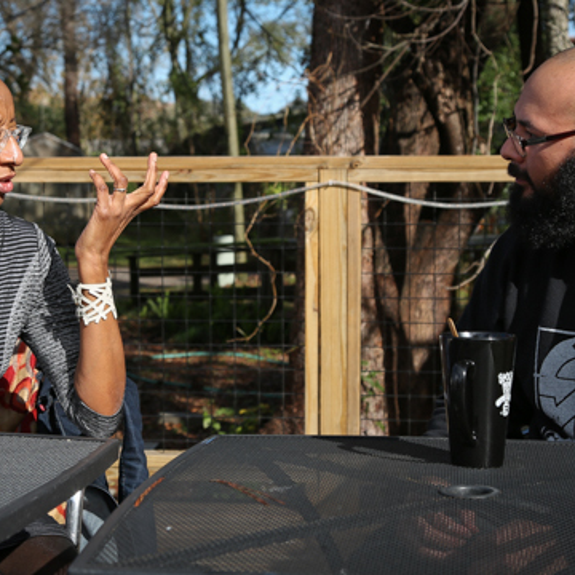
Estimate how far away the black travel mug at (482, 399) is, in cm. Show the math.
Opposite edges: (477, 332), (477, 468)
Actual size ~ 22.5 cm
Apparent size = 468 - 332 = 136 px
Focal length ~ 860 px
Distance = focal length * actual size / apparent size = 860 * 22.5 / 136 = 142.3 cm
